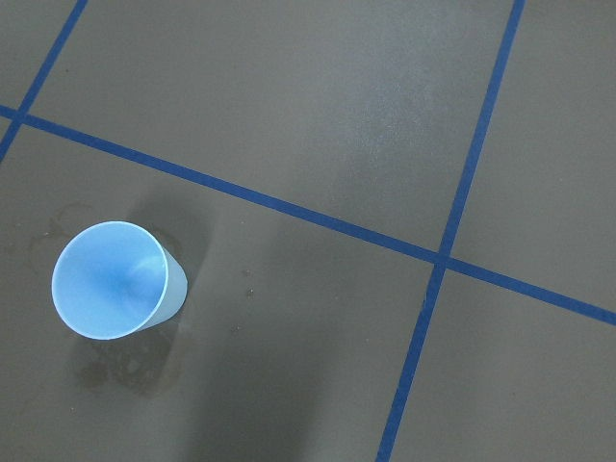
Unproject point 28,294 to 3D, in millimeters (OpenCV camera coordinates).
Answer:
(-234, 54, 371)

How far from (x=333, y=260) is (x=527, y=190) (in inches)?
7.08

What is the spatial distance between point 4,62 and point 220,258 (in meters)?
0.281

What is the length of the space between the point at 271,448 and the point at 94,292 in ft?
0.592

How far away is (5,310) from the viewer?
0.368 m

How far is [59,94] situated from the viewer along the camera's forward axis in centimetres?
40.6

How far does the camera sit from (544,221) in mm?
379

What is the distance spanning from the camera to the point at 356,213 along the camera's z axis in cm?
38.2

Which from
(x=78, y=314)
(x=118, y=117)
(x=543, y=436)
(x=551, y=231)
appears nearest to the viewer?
(x=78, y=314)

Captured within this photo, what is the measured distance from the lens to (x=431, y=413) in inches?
13.74

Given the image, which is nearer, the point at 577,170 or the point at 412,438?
the point at 412,438

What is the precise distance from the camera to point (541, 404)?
0.349 m

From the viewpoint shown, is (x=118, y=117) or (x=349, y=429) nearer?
(x=349, y=429)

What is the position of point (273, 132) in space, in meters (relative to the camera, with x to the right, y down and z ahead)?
(-0.031, -0.087, 0.397)

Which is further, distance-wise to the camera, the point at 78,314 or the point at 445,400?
the point at 445,400

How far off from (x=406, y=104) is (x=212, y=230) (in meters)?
0.207

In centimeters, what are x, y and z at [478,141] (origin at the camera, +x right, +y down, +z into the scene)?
(15.1, -7.7, 39.4)

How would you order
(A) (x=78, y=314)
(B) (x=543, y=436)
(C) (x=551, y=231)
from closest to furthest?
1. (A) (x=78, y=314)
2. (B) (x=543, y=436)
3. (C) (x=551, y=231)

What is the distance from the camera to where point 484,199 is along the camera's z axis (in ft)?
1.257

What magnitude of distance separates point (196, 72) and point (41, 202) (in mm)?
179

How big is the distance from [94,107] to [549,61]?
0.419 m

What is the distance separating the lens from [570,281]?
369 mm

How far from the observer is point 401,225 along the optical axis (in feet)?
1.244
